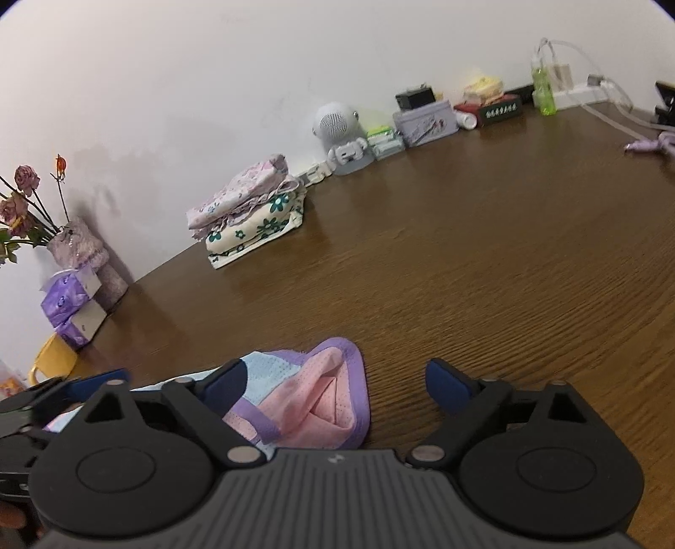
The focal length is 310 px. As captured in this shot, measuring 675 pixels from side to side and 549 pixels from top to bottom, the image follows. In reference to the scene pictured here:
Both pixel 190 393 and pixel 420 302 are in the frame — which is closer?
pixel 190 393

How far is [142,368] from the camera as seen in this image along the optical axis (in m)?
0.33

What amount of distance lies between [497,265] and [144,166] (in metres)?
0.70

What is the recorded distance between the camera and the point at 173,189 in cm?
61.2

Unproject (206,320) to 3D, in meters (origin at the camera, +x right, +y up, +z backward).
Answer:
(-0.154, -0.041, -0.349)

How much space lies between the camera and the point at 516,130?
0.40m

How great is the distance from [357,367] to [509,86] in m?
0.67

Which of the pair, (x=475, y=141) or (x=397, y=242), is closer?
(x=397, y=242)

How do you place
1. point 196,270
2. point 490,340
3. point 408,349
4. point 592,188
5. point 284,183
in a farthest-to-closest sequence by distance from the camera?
point 196,270 > point 284,183 > point 592,188 > point 408,349 > point 490,340

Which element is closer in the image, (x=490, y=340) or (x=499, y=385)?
(x=499, y=385)

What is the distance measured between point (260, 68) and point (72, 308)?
62.9cm

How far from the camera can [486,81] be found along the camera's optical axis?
1.583 feet

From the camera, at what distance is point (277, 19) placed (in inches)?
17.02

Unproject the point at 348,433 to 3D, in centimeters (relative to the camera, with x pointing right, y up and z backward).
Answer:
(0.6, -7.7, -15.3)

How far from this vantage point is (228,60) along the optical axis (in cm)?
47.2

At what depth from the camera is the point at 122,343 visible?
0.43 metres

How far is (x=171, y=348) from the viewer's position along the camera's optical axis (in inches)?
13.41

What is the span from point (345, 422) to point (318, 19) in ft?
2.11

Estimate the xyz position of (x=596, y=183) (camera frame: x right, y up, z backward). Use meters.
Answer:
(0.260, 0.103, -0.224)

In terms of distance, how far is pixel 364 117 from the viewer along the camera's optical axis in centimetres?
55.7

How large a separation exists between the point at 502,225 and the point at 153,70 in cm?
69.1

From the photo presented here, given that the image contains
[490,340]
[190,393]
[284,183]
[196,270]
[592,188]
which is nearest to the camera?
[190,393]

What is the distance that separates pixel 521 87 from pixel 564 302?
0.59 meters
